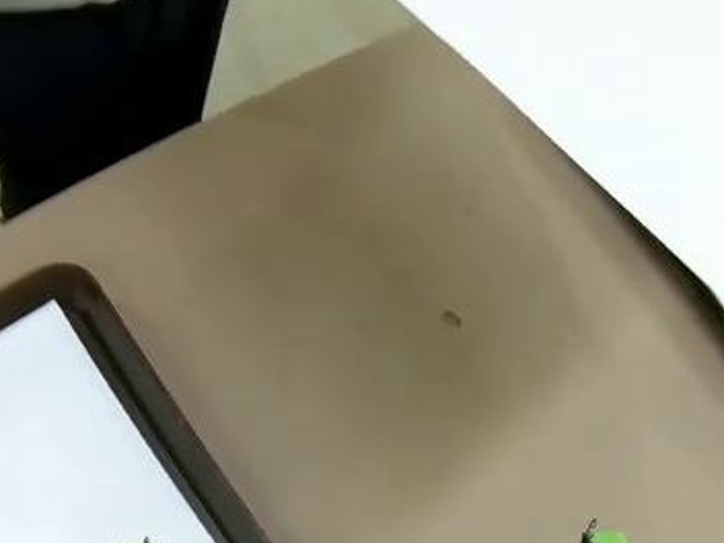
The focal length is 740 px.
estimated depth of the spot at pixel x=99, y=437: 455 mm
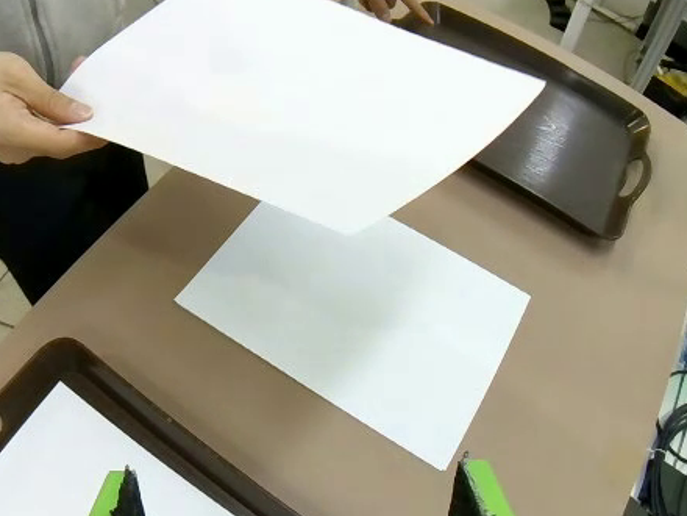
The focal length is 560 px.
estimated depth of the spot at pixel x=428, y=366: 526 mm
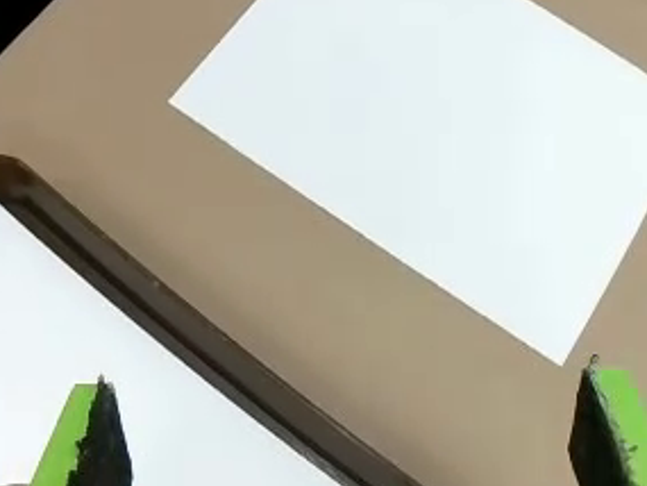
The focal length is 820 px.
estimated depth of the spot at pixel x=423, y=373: 480 mm
